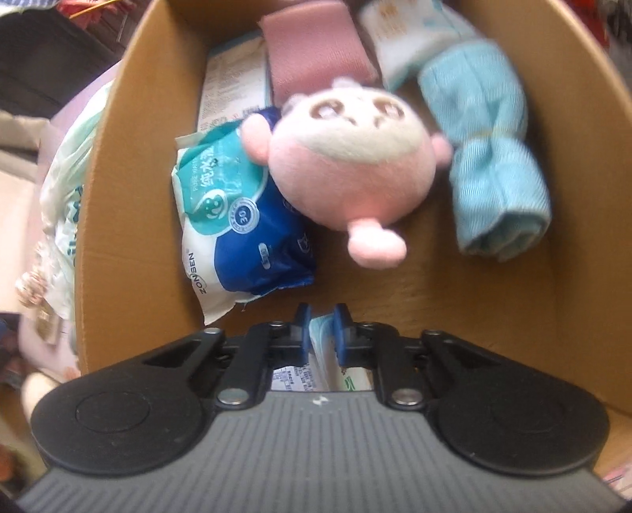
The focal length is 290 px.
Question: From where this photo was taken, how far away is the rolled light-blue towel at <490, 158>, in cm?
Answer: 14 cm

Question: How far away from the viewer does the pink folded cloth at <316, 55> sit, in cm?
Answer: 21 cm

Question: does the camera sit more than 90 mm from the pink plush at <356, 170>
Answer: Yes

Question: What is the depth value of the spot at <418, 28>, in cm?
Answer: 19 cm

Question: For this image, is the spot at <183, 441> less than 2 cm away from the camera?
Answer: No

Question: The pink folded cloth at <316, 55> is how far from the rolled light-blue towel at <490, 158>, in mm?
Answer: 167 mm

